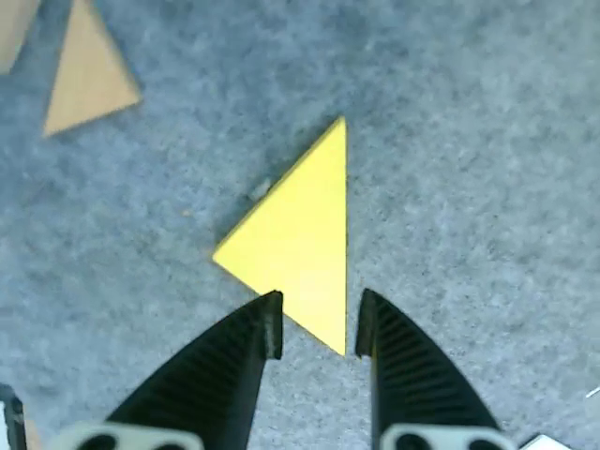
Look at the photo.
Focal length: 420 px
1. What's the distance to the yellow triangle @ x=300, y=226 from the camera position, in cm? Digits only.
15.2
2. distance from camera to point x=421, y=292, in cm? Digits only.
17.3
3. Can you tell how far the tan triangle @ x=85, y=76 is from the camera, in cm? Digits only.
13.2
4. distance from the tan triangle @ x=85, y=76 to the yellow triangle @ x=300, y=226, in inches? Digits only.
3.3
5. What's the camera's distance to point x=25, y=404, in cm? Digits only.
20.2
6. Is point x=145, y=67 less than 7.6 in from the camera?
Yes
